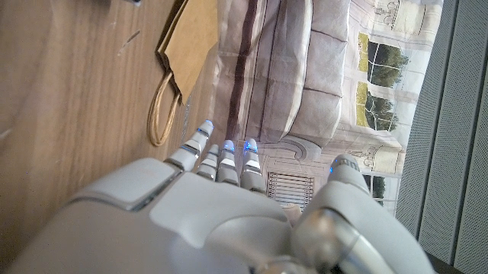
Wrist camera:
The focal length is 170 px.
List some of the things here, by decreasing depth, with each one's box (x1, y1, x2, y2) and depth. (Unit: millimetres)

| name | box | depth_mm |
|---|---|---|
| gray perforated panel | [396, 0, 457, 237] | 1223 |
| brown paper bag | [148, 0, 218, 146] | 242 |

